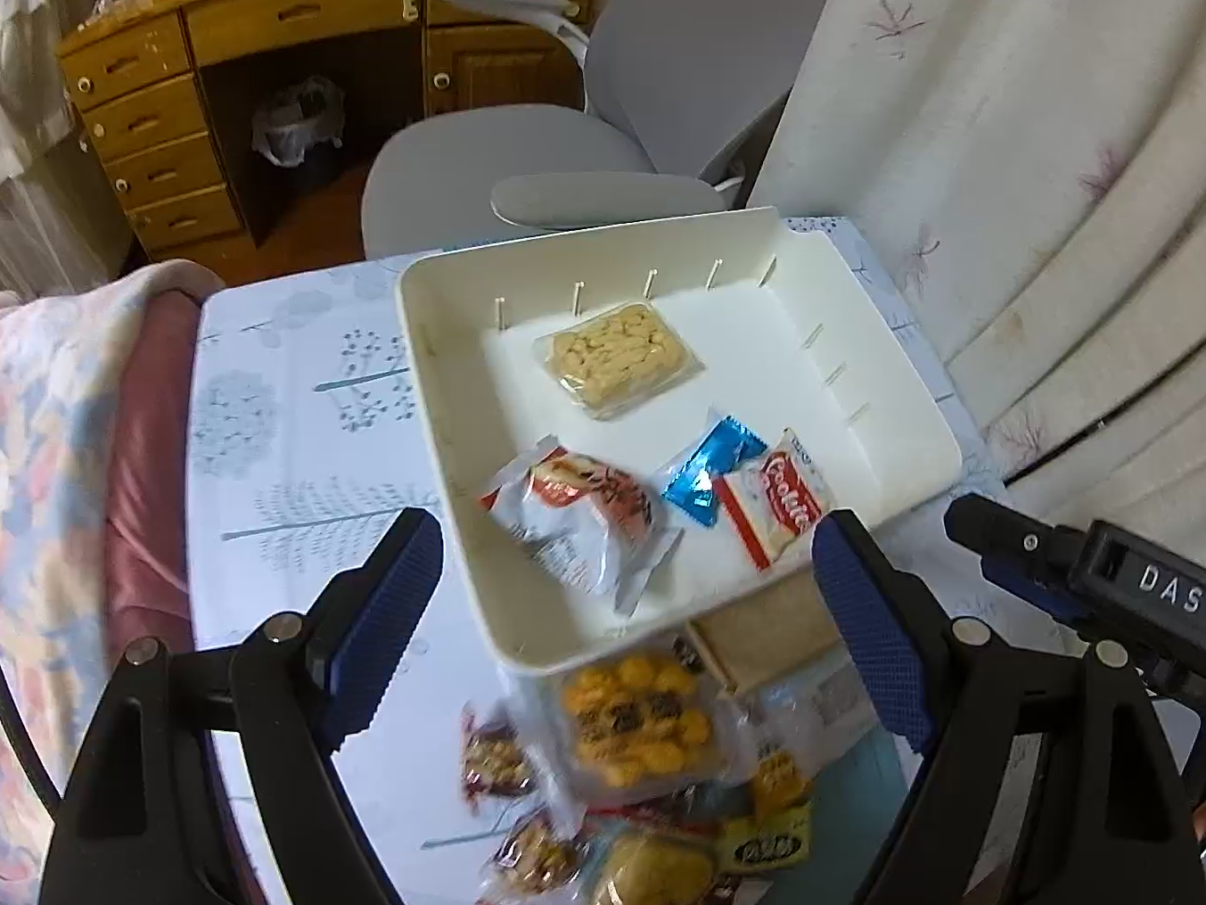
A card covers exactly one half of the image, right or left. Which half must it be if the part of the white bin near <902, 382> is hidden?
right
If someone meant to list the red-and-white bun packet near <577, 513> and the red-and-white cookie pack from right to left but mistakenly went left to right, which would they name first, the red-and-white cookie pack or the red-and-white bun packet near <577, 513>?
the red-and-white bun packet
